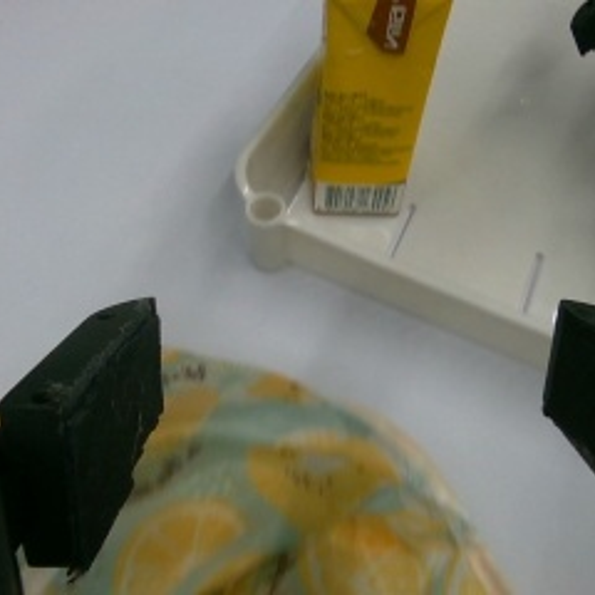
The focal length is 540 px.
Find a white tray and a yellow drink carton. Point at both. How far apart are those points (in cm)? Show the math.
White tray: at (477, 298), depth ≈ 20.0 cm
Yellow drink carton: at (378, 105), depth ≈ 20.4 cm
Difference across the image ≈ 8.2 cm
Depth difference = 20.4 − 20.0 = 0.4 cm
Total distance = √(difference across the image² + depth difference²) = √(8.2² + 0.4²) = 8.2 cm
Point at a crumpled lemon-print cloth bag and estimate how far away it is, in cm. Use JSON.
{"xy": [278, 497], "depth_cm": 14.8}
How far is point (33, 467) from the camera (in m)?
0.066
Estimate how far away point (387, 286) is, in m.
0.221
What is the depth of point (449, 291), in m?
0.202
